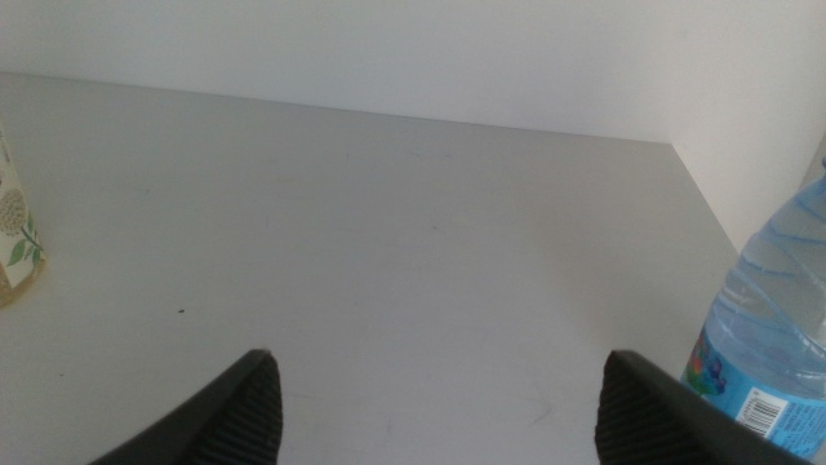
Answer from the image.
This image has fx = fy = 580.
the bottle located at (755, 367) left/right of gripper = Right
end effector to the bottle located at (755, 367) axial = 11.2 cm
